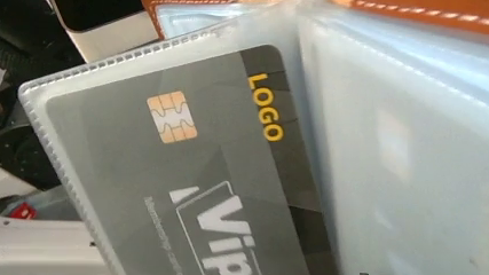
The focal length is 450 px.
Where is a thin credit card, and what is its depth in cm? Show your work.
Pixel: (188, 155)
Endpoints: (109, 245), (317, 190)
Span in pixels = √((317 − 109)² + (245 − 190)²) = 215 px
Physical span ≈ 5.5 cm
Distance from the camera = focal length × physical span ÷ span in pixels = 450 × 5.5 ÷ 215 = 11.5 cm
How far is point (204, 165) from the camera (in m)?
0.11
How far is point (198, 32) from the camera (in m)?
0.10
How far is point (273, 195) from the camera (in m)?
0.11
